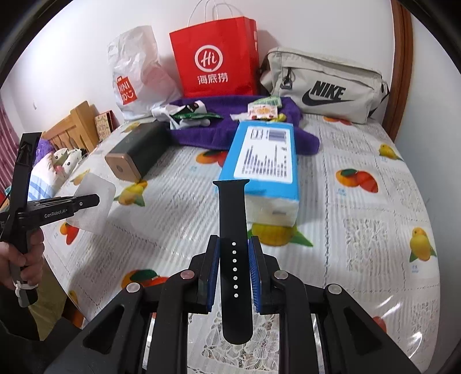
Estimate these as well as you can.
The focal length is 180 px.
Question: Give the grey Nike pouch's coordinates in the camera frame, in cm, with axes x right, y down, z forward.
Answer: (25.5, -27.4, 33.3)

